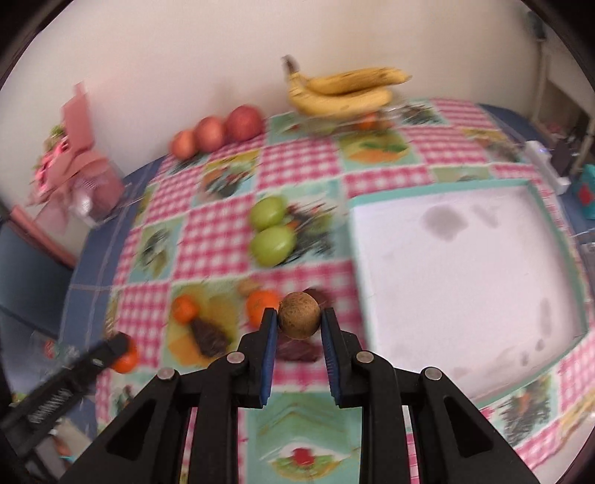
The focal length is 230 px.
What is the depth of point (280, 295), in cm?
23.6
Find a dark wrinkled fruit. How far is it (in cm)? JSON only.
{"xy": [211, 340], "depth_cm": 19.8}
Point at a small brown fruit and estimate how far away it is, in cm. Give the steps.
Location: (298, 308)
Endpoints: (299, 292), (299, 339)
Apparent size = 339 - 292 = 47 px
True size ~ 2.6 cm
Depth = focal length * true size / apparent size = 230 * 2.6 / 47 = 12.7 cm
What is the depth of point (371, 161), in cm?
28.7
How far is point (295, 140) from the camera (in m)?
0.37
